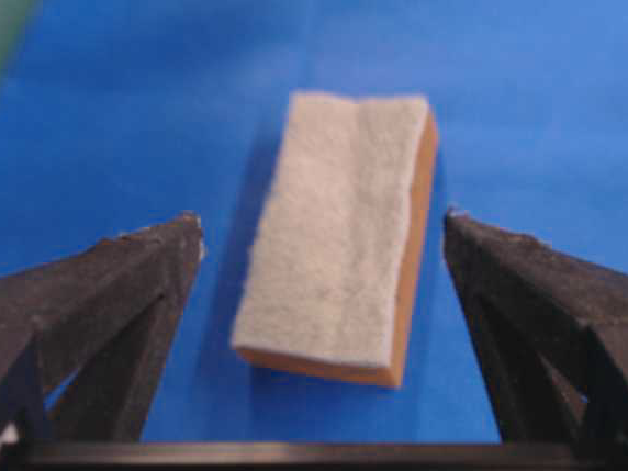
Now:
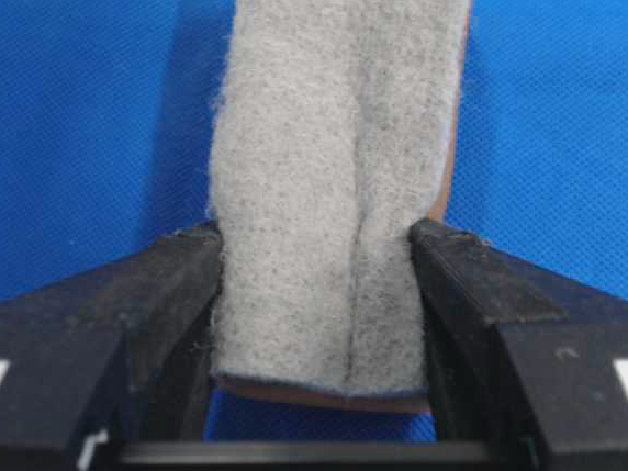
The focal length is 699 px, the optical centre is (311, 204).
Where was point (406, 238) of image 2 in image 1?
moved
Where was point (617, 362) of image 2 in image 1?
moved
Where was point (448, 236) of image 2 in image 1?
on the gripper
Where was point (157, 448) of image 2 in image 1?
on the gripper
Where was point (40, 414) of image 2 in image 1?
on the gripper
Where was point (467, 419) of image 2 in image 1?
on the gripper
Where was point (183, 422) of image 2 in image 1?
on the gripper
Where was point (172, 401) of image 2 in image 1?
on the gripper
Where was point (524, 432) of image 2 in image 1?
on the gripper
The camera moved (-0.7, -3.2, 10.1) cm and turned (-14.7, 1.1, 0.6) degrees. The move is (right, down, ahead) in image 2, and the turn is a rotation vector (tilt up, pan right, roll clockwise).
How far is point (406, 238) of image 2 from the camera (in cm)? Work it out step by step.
Same point in image 1: it moved, so can't triangulate
Depth by eye ≈ 15.0 cm
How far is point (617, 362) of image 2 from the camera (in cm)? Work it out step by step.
Same point in image 1: it moved, so can't triangulate
Depth by eye ≈ 8.6 cm
